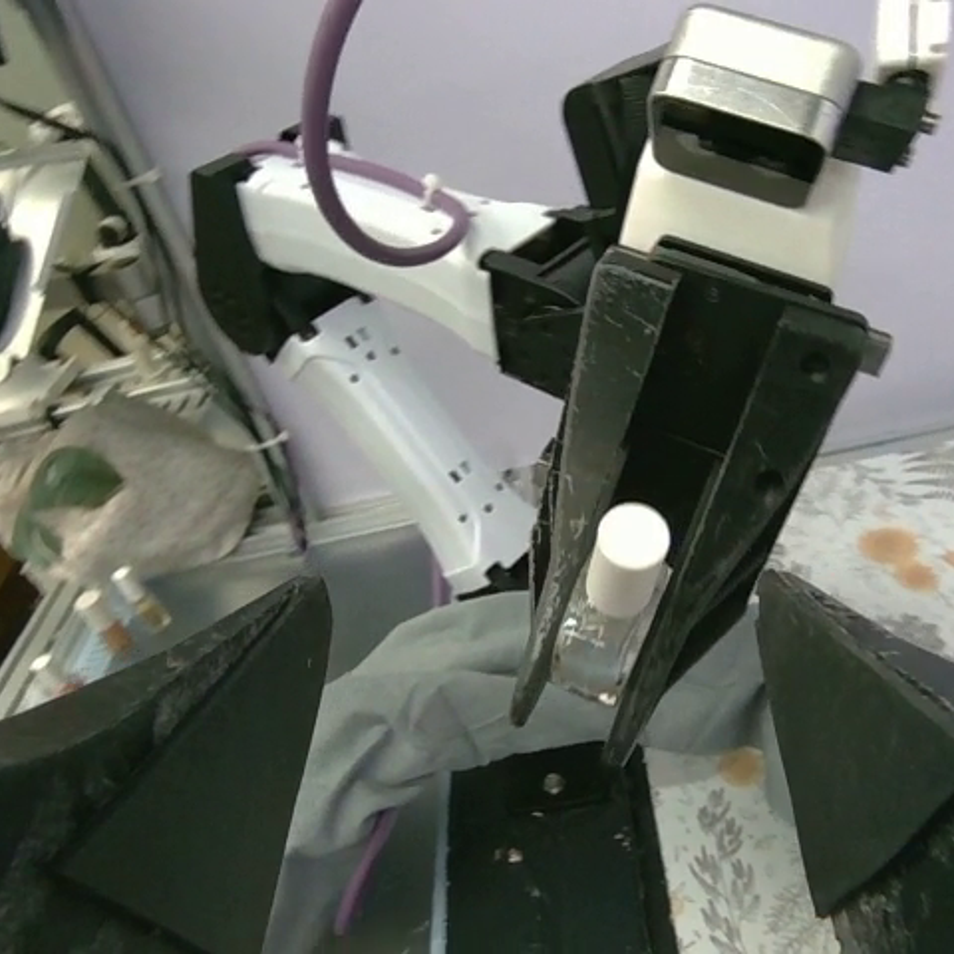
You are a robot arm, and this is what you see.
### In the approach direction, what's the distance between the fingertips and the bottle at column 615, row 601?
a) 3.4 cm b) 2.3 cm
b

### sideways offset the bottle at column 615, row 601 vs gripper
[centimetres]
right 1.7 cm

### What is the fingertip distance to the white cap at column 633, row 535?
a) 4.0 cm b) 8.1 cm
a

